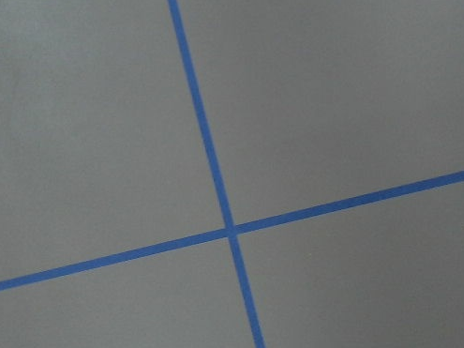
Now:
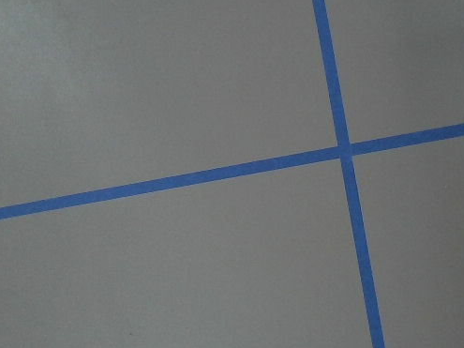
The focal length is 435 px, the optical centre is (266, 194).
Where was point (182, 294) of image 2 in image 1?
[141, 321]
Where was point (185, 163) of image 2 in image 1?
[136, 213]
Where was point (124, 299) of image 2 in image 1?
[93, 328]
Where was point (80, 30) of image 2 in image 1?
[42, 106]
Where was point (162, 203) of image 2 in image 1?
[120, 246]
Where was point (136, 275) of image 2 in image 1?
[102, 307]
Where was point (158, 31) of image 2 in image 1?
[107, 104]
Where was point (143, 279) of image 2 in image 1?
[108, 310]
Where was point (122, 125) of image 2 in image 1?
[82, 183]
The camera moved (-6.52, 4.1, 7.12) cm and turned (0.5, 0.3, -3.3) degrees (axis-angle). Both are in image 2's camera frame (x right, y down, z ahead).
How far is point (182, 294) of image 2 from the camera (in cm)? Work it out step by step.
Match in image 1: (141, 321)
Lens distortion: small
Without the rotation = (141, 321) rotated by (-0.5, -0.3, 3.3) degrees = (131, 318)
Shift in x = 131 - 182 = -51 px
Pixels from centre = 131 - 266 = -135 px
Depth = (focal length * move right - pixels from centre * move ahead) / shift = (435 * (-6.52) - (-135) * 7.12) / (-51) = (-2836.2 - (-961.2)) / (-51) = -1875 / (-51) = 36.8 cm
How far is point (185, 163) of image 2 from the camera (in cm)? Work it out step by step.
Match in image 1: (136, 213)
Lens distortion: small
Without the rotation = (136, 213) rotated by (-0.5, -0.3, 3.3) degrees = (132, 209)
Shift in x = 132 - 185 = -53 px
Pixels from centre = 132 - 266 = -134 px
Depth = (focal length * move right - pixels from centre * move ahead) / shift = (435 * (-6.52) - (-134) * 7.12) / (-53) = (-2836.2 - (-954.08)) / (-53) = -1882.12 / (-53) = 35.5 cm
